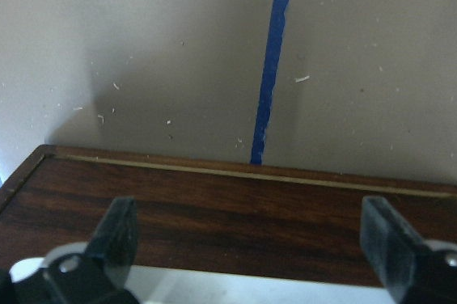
For alignment with the drawer at x=222, y=183, is a rightward move of the end effector required? Answer in JSON.
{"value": false}
Depth to the drawer at x=222, y=183, please. Report lengths in centimeters. No need to be exact. Answer in JSON.
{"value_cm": 29}
